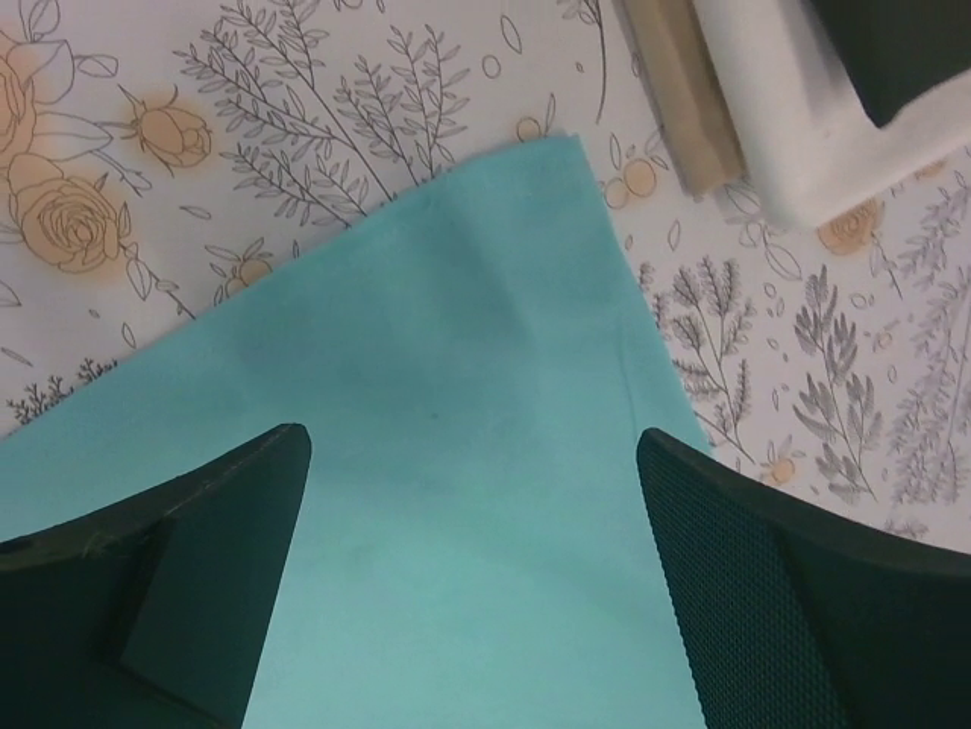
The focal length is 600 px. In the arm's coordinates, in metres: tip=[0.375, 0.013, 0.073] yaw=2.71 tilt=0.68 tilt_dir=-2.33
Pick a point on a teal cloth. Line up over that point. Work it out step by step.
Teal cloth: at (466, 356)
Where the gripper would land: (427, 383)
Gap right in the image ~ 0.014 m
Gap up in the image ~ 0.009 m
Image right, in the arm's axes = (cos(yaw), sin(yaw)) = (cos(2.71), sin(2.71)) = (-0.908, 0.418)
Image up, in the arm's axes = (-sin(yaw), cos(yaw)) = (-0.418, -0.908)
Move = gap right * image right + gap up * image up = 0.014 * (-0.908, 0.418) + 0.009 * (-0.418, -0.908) = (-0.016, -0.002) m
New position = tip + move = (0.375, 0.013) + (-0.016, -0.002) = (0.359, 0.011) m
Length of the move = sqrt((-0.016)**2 + (-0.002)**2) = 0.016 m
Lined up already (within 0.02 m)? 0.016 < 0.02, so yes
